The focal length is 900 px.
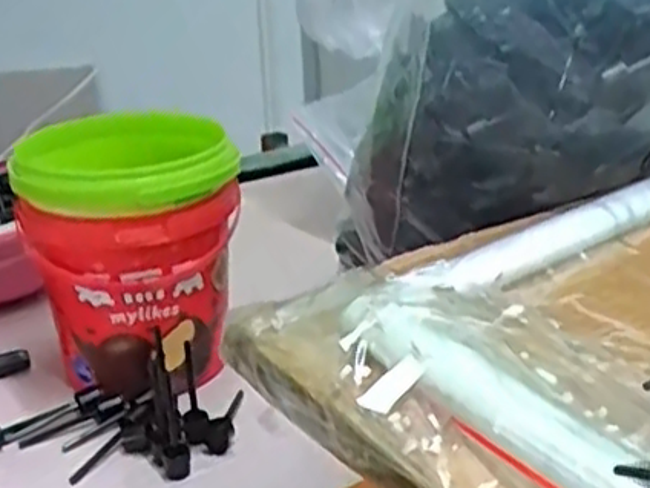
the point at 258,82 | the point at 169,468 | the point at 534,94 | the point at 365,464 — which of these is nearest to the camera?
the point at 365,464

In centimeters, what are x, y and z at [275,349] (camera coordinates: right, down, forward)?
(-1.9, 4.1, 34.9)

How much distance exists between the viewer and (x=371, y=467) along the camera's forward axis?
0.296 m

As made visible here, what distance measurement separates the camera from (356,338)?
326 millimetres

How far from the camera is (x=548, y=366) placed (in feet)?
0.998

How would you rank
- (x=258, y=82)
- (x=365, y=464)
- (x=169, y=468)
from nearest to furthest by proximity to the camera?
(x=365, y=464) < (x=169, y=468) < (x=258, y=82)

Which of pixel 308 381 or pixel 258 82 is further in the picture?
pixel 258 82

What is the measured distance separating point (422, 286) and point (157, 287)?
0.723ft

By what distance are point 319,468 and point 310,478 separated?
11 millimetres

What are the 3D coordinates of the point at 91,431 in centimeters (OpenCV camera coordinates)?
(-13.7, 11.0, 52.8)

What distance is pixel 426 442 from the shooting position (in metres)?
0.282

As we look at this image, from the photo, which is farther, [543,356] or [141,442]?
[141,442]

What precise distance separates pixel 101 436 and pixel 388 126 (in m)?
0.243

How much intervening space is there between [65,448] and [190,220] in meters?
0.150

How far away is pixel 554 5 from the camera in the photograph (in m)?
0.481

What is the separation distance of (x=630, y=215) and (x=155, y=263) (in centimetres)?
26.2

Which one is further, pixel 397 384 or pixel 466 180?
pixel 466 180

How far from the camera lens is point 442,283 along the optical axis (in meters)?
0.352

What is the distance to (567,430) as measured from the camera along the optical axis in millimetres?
265

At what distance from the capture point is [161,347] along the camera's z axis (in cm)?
53.2

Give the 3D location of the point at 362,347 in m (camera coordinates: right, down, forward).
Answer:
(0.013, 0.037, 0.321)

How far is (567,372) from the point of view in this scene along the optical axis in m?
0.303

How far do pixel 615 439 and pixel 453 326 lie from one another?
77 millimetres
